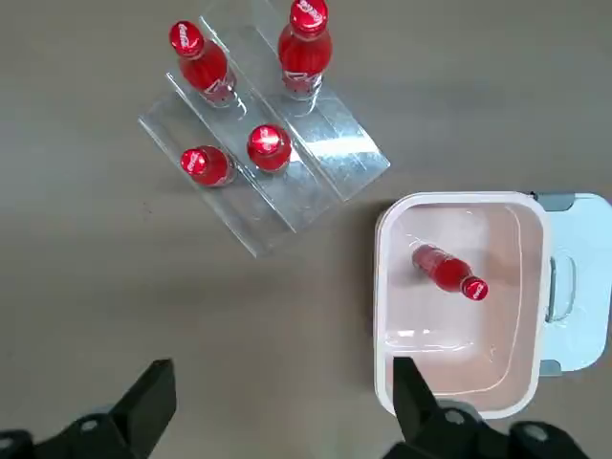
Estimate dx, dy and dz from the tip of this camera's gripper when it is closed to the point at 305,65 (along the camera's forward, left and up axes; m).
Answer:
(0.184, -0.007, 0.207)

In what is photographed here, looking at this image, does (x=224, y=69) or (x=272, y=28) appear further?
(x=272, y=28)

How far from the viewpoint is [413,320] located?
663mm

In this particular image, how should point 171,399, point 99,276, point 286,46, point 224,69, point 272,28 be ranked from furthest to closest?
point 99,276
point 272,28
point 224,69
point 286,46
point 171,399

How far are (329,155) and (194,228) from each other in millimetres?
257

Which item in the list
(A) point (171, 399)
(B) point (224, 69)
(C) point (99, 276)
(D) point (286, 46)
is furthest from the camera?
(C) point (99, 276)

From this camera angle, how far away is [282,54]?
345 millimetres

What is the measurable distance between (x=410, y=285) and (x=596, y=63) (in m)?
0.479

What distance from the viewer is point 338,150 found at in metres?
0.568

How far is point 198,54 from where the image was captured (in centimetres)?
34.5

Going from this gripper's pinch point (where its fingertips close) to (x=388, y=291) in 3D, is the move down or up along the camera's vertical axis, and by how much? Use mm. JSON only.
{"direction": "down", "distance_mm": 51}

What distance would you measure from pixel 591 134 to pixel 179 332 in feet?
2.589

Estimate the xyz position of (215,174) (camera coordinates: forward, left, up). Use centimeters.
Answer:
(45.3, 11.2, 6.9)

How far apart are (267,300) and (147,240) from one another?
228 mm

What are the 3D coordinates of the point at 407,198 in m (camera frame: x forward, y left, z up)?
(0.488, -0.132, 0.043)

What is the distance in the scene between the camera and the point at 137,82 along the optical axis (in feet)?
1.933

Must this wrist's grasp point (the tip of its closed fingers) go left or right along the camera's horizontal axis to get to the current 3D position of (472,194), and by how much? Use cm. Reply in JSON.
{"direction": "right", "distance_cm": 22.9}

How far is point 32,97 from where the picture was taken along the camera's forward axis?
1.924 feet

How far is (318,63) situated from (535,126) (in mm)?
470

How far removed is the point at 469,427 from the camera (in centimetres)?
9.2

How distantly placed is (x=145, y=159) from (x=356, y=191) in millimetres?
348

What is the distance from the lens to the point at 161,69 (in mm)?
588

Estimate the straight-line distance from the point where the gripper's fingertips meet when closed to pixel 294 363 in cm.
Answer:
54.3

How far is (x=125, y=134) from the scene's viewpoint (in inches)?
23.61

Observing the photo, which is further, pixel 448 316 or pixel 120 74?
pixel 448 316

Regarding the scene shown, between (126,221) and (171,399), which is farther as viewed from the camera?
(126,221)

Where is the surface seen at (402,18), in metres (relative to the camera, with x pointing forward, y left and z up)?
(0.590, -0.152, 0.341)
